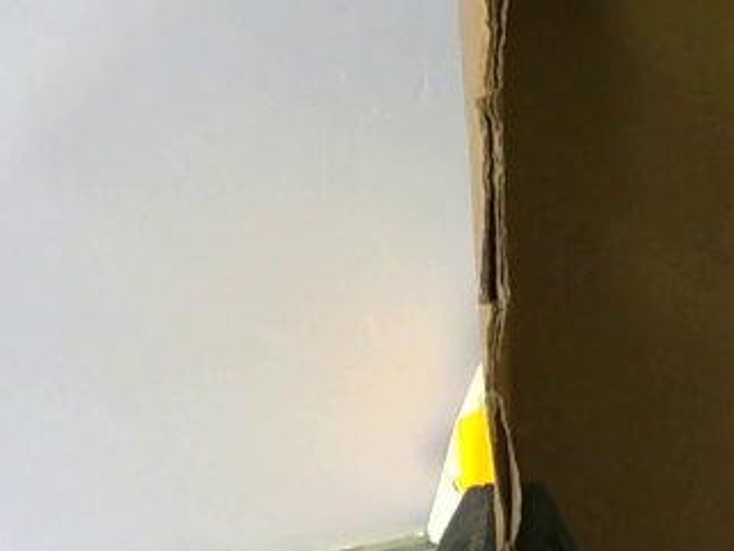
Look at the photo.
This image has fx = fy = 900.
The surface at 463,408 lies at roughly 746 mm from the camera.
Seen from the camera, the surface at 575,234 lies at a depth of 172 mm.
As the crow flies, the surface at 575,234 to the surface at 35,334 is 538 mm.
The range from the camera to the surface at 378,197 is 628 mm.
